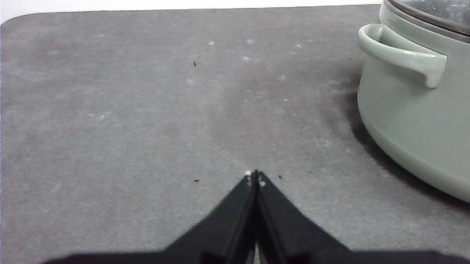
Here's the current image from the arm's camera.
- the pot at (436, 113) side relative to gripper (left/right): right
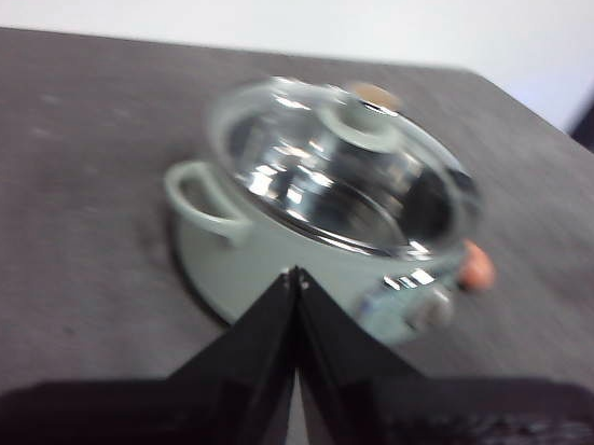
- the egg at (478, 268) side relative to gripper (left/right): right
